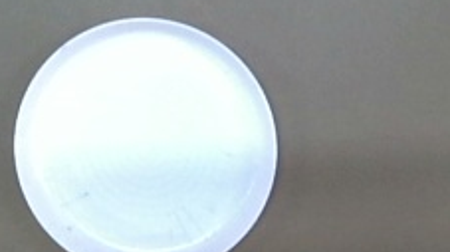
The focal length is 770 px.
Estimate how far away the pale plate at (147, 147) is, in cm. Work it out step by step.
True span ~ 18.7 cm
Edge pixels: (14, 148), (278, 148)
Span in pixels = 278 - 14 = 264 px
Distance from the camera = focal length * true span / span in pixels = 770 * 18.7 / 264 = 54.5 cm
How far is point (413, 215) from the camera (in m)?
0.566
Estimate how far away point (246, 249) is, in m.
0.569
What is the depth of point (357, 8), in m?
0.542
